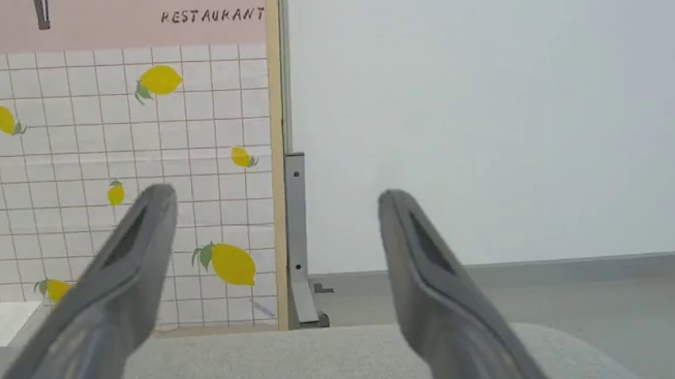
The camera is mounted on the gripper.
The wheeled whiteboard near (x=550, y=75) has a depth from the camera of 113cm.
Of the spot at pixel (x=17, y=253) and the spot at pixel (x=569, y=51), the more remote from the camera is the spot at pixel (x=569, y=51).
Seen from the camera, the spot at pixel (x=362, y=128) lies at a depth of 110cm.
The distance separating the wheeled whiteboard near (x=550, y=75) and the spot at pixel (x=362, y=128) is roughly 41cm.
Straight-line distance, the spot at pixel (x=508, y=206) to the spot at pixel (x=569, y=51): 35cm.
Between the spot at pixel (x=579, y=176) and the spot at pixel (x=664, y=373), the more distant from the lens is the spot at pixel (x=579, y=176).
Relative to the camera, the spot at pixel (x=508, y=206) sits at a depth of 121cm.
